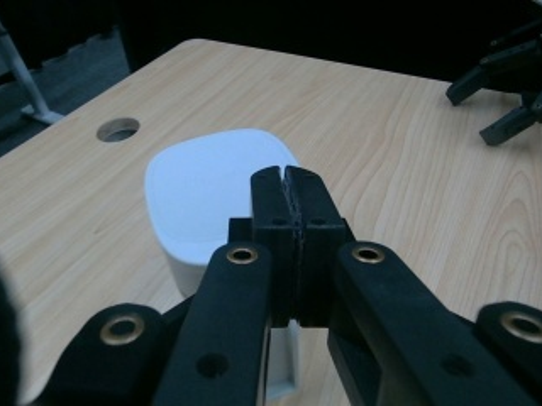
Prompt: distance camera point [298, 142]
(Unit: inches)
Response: 15.2 inches

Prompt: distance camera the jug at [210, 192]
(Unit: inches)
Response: 5.8 inches

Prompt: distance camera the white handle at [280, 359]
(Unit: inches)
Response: 7.2 inches

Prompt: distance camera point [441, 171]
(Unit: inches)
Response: 13.6 inches

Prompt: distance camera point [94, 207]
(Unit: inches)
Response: 13.1 inches

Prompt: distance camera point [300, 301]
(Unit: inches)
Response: 3.5 inches

